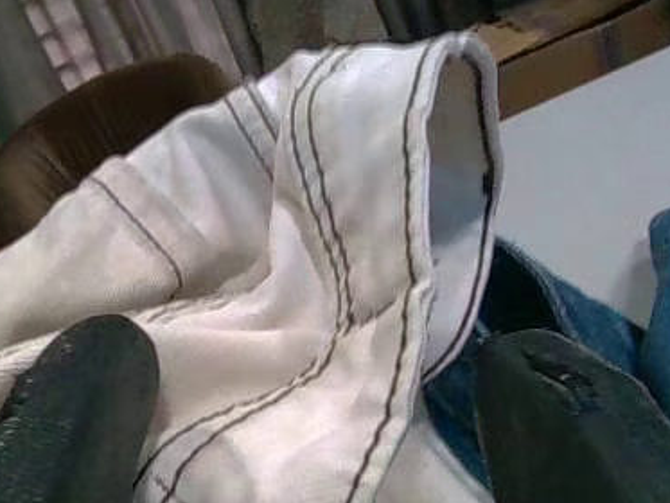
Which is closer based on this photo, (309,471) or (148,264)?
(309,471)

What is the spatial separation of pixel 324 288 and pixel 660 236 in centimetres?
21.1

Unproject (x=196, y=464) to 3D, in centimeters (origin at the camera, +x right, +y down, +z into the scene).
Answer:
(-1.7, 2.7, 8.9)

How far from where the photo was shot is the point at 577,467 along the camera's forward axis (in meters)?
0.073

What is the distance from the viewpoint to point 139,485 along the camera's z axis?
0.086 m

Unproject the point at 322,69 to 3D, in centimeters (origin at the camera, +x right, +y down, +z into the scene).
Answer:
(-0.3, -3.1, 12.8)

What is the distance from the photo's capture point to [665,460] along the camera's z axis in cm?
6.9

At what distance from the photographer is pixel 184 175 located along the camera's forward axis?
0.483 ft

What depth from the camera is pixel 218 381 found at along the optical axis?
0.106 meters

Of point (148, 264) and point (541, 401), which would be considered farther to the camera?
point (148, 264)

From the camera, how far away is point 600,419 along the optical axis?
0.074 meters

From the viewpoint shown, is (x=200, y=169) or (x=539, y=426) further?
(x=200, y=169)

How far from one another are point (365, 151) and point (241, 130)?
4.0 cm

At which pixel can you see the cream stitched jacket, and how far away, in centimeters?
[284, 410], 9.8 centimeters

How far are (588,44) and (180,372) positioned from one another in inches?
50.53

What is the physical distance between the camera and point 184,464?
0.292ft

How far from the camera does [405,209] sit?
0.106m
